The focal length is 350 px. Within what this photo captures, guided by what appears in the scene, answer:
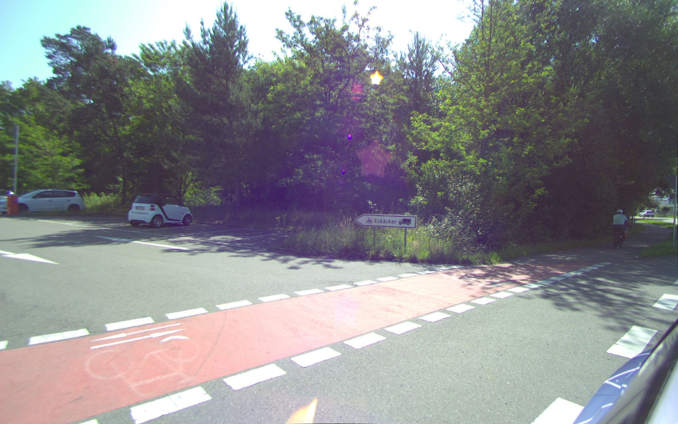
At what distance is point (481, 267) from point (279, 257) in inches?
214

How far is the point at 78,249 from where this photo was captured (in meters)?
9.53

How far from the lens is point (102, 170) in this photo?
24.2m

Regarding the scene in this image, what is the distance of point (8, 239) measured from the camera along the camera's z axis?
10.8 metres

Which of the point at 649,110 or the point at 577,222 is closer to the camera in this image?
the point at 649,110

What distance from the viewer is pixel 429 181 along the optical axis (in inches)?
674

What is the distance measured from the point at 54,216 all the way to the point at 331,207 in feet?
49.4

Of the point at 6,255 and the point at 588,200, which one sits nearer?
the point at 6,255

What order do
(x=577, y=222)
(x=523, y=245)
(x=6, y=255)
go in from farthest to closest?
(x=577, y=222) → (x=523, y=245) → (x=6, y=255)

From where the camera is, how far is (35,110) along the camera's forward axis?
32184 mm

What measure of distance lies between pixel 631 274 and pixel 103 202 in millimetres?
30908

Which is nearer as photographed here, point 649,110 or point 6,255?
point 6,255

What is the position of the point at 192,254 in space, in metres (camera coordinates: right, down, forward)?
(-3.98, 1.25, 9.84)

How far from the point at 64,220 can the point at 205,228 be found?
24.3ft

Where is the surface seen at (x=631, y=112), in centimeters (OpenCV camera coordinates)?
(1470, -453, 1736)

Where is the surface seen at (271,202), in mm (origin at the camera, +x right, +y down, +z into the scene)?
(-4638, -368, 25568)

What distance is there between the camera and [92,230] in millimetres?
13811

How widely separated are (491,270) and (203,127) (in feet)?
50.4

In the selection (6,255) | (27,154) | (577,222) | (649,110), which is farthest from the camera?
(27,154)

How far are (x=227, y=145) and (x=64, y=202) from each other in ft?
39.2

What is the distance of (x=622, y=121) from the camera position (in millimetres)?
18110

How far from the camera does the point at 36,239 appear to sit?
36.1 ft

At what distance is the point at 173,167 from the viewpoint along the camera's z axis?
2018cm
